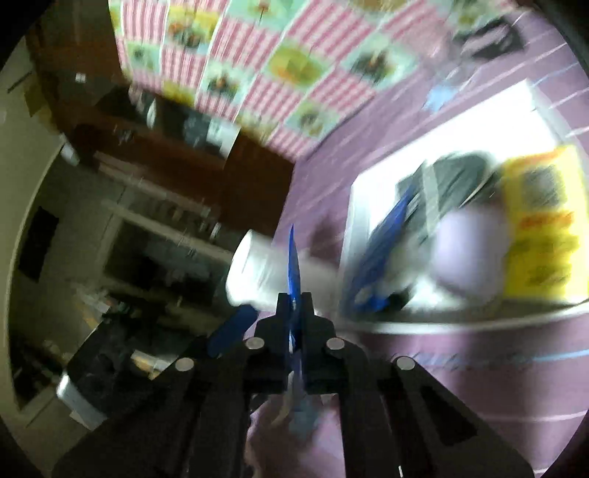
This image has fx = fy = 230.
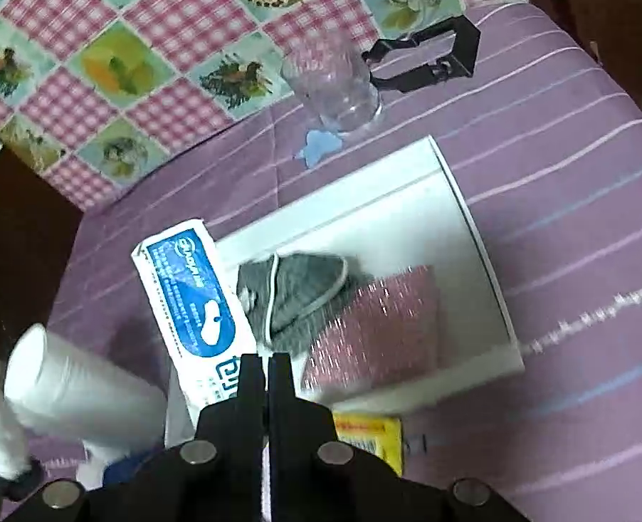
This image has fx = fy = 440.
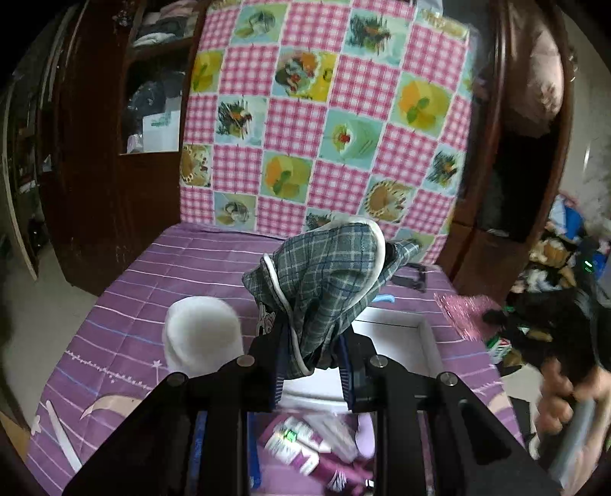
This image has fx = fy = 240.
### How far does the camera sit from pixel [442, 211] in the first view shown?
149 millimeters

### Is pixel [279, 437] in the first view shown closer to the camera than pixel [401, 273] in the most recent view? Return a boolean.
True

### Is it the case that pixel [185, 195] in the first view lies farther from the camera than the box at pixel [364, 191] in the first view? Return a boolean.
True

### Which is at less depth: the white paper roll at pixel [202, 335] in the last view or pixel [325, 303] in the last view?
Pixel [325, 303] in the last view

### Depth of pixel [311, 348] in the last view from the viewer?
101 millimeters

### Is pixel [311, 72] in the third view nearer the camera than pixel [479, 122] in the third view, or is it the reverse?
Pixel [311, 72] in the third view

